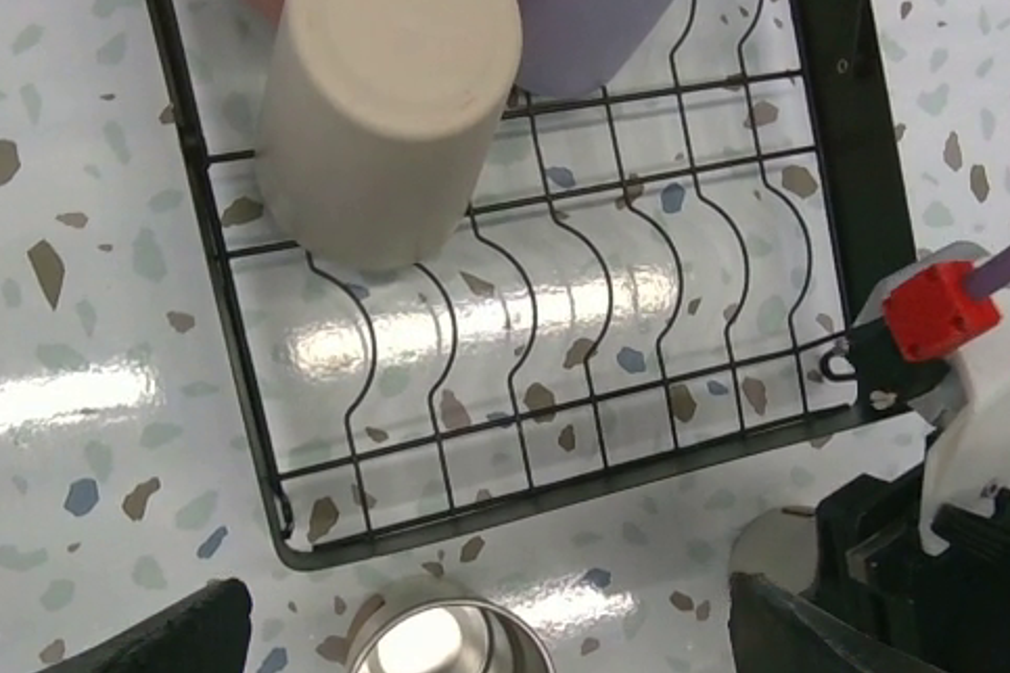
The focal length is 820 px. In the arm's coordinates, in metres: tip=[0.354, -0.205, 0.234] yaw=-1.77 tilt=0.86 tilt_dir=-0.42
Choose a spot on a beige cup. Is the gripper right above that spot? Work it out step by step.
Beige cup: pixel (400, 38)
Where the gripper would land: (388, 503)
Error right in the image ≈ -0.010 m
Error up in the image ≈ 0.129 m
Image right, in the arm's axes = (cos(yaw), sin(yaw)) = (cos(-1.77), sin(-1.77)) = (-0.198, -0.980)
Image up, in the arm's axes = (-sin(yaw), cos(yaw)) = (0.980, -0.198)
Move = error right · image right + error up · image up = -0.010 · (-0.198, -0.980) + 0.129 · (0.980, -0.198) = (0.128, -0.016) m
New position = tip + move = (0.354, -0.205) + (0.128, -0.016) = (0.482, -0.221) m
Length of the move = √(0.128² + (-0.016)²) = 0.129 m
Lined up (within 0.02 m)? 0.129 ≥ 0.02, so no
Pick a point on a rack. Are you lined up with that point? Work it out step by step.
Rack: pixel (678, 233)
Where the gripper would land: (388, 503)
Error right in the image ≈ 0.138 m
Error up in the image ≈ 0.129 m
Image right, in the arm's axes = (cos(yaw), sin(yaw)) = (cos(-1.77), sin(-1.77)) = (-0.198, -0.980)
Image up, in the arm's axes = (-sin(yaw), cos(yaw)) = (0.980, -0.198)
Move = error right · image right + error up · image up = 0.138 · (-0.198, -0.980) + 0.129 · (0.980, -0.198) = (0.099, -0.161) m
New position = tip + move = (0.354, -0.205) + (0.099, -0.161) = (0.453, -0.366) m
Length of the move = √(0.099² + (-0.161)²) = 0.189 m
Lined up (within 0.02 m)? 0.189 ≥ 0.02, so no
